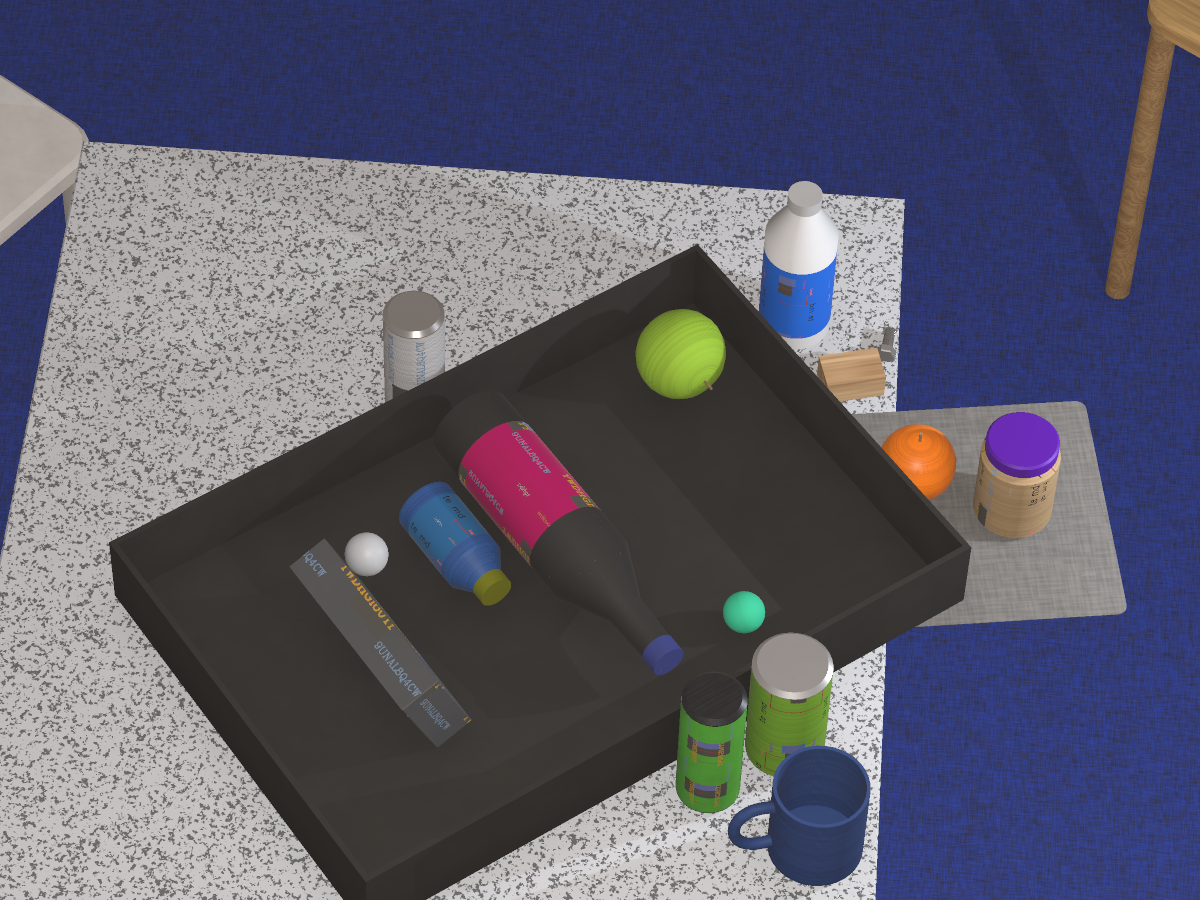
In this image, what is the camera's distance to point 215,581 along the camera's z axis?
12.133 ft

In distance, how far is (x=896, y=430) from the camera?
147.83 inches

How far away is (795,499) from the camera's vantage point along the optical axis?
376.6cm

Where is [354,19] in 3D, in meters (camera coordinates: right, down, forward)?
(-0.290, -0.509, 5.152)

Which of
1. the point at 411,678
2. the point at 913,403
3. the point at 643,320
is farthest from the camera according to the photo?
the point at 913,403

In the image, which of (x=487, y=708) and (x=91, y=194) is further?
(x=91, y=194)

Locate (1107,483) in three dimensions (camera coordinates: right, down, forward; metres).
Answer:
(0.553, 0.037, 4.749)

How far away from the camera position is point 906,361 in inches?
190.87

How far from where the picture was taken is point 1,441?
4.75 metres

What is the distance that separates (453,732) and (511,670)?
8.6cm

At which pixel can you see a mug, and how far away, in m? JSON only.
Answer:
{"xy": [812, 816], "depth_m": 3.564}

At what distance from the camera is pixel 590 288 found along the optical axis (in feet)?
12.84

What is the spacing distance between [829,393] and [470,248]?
0.39 metres

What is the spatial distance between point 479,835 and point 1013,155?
177.9 cm

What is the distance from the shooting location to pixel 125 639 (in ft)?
12.02

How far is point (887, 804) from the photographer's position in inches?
176.54

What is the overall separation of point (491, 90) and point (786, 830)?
70.09 inches

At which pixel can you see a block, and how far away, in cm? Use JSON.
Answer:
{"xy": [853, 374], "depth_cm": 382.5}

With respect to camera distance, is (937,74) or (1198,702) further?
(937,74)
